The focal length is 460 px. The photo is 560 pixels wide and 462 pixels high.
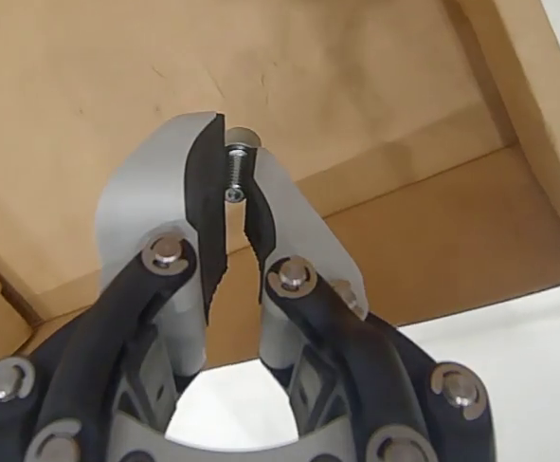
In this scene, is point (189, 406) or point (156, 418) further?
point (189, 406)

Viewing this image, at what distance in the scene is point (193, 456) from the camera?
6.6cm

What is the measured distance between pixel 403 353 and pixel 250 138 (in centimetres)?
7.0

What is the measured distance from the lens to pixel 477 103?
16.0 centimetres

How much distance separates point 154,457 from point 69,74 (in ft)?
0.561

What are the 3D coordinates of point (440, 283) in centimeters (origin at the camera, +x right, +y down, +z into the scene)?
(4.7, 1.5, 14.2)

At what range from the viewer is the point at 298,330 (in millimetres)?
89

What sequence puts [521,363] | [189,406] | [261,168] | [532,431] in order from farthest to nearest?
[189,406] → [532,431] → [521,363] → [261,168]

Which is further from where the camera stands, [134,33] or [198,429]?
[198,429]

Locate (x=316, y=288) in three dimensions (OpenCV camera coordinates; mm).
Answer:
(7, 11, 92)

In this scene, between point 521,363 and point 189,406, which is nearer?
point 521,363

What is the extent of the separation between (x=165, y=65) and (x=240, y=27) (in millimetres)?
36

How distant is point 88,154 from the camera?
0.205m

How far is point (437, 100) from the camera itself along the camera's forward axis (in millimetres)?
162

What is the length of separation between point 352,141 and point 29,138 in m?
0.155

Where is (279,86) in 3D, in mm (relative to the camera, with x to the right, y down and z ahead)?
(0, -55, 170)

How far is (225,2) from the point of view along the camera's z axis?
6.07 inches

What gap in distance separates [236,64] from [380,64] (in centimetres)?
5.3

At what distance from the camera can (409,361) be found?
8.8cm

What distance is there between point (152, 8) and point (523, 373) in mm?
235

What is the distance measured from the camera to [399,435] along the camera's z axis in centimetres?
6.8

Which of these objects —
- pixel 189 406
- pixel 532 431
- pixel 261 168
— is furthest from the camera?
pixel 189 406

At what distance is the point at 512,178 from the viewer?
155 millimetres
